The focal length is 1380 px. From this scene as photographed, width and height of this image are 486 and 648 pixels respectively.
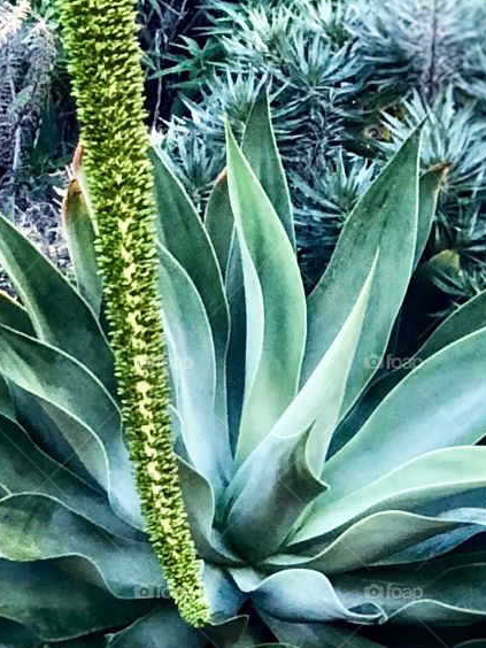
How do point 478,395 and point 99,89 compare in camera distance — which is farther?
point 478,395

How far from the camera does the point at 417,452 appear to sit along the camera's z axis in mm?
1799

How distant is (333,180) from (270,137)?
123 mm

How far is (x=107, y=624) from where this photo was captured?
1654 millimetres

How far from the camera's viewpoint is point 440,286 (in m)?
1.99

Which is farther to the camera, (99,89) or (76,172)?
(76,172)

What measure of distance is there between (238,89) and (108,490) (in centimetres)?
59

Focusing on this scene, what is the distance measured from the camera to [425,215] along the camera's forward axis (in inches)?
76.5

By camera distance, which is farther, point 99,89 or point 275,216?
point 275,216

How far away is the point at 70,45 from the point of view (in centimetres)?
138

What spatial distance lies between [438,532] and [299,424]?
0.68 feet

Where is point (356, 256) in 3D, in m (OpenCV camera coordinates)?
(0.15, -0.09, 1.90)

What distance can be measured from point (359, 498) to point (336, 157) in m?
0.53

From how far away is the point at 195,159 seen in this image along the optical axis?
1.91m

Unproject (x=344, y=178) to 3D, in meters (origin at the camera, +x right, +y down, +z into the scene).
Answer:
(0.14, -0.21, 1.96)

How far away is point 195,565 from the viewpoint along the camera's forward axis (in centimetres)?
161

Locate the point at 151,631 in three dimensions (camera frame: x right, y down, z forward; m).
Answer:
(-0.11, 0.36, 1.63)

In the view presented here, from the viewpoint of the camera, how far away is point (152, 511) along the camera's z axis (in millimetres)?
1550

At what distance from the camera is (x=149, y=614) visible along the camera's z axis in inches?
65.3

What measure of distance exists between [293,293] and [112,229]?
443 millimetres

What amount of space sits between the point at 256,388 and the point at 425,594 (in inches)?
12.9
